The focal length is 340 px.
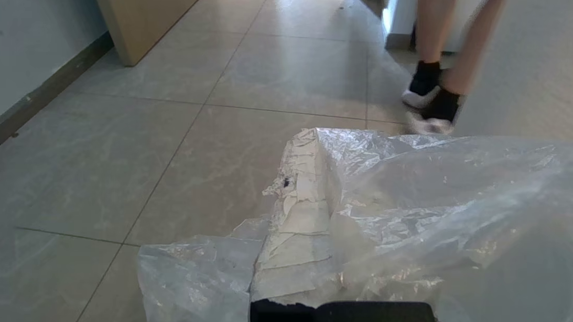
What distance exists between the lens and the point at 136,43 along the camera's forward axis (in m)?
1.52

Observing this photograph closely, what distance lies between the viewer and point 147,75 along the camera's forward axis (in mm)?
1485

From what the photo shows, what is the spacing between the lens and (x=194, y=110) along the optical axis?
51.18 inches

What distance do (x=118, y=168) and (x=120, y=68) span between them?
0.66 metres

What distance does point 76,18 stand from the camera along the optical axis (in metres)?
1.45

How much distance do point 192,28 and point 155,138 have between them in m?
0.90

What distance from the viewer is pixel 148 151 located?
45.01 inches

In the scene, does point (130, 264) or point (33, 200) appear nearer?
point (130, 264)

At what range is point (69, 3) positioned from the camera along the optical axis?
4.622 feet

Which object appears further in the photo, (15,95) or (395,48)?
(395,48)

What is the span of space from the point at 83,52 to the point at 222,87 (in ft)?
2.16

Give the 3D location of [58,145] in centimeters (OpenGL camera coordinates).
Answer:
(-77.9, 5.2, -116.6)

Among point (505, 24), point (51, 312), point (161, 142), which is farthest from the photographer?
point (161, 142)

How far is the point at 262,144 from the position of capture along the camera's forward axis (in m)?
1.16

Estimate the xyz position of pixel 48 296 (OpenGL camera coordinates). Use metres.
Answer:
(-0.556, -0.317, -0.796)

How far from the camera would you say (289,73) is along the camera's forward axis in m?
1.48

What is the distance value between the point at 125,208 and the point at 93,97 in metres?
0.64

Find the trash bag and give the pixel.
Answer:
[428, 217]
